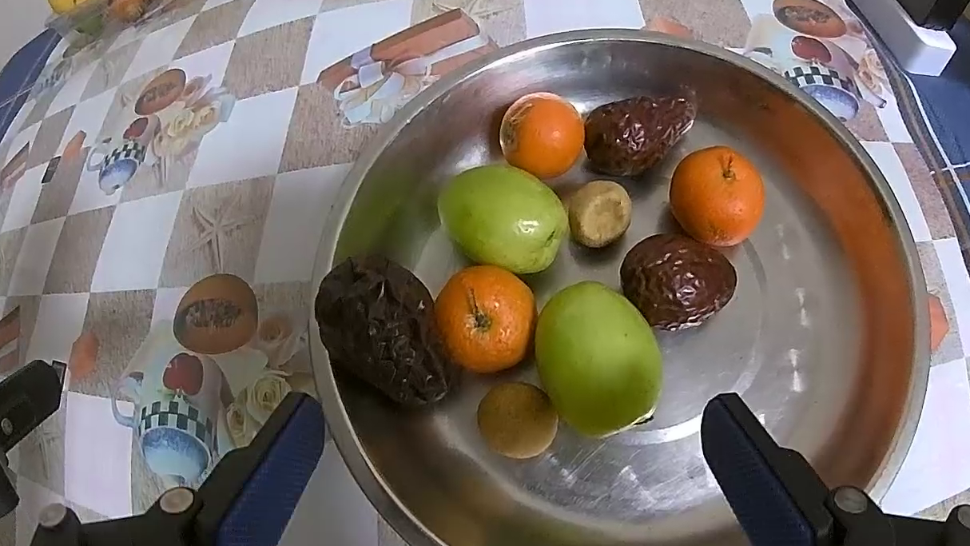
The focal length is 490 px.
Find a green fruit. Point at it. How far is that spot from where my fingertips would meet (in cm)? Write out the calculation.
Where the fingertips would meet: at (513, 398), depth ~ 12.9 cm
Green fruit: at (598, 356), depth ~ 14.3 cm
Forward = object depth - fingertip depth = 14.3 - 12.9 = 1.4 cm
Right of the fingertips ~ 2.5 cm
Down from the fingertips ~ -0.9 cm
Total distance = sqrt(forward**2 + right**2 + down**2) = sqrt(1.4**2 + 2.5**2 + (-0.9)**2) = 3.0 cm
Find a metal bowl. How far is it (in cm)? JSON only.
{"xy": [598, 533], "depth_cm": 15.0}
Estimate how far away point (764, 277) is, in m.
0.187
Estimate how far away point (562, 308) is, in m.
0.154
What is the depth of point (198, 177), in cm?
24.0
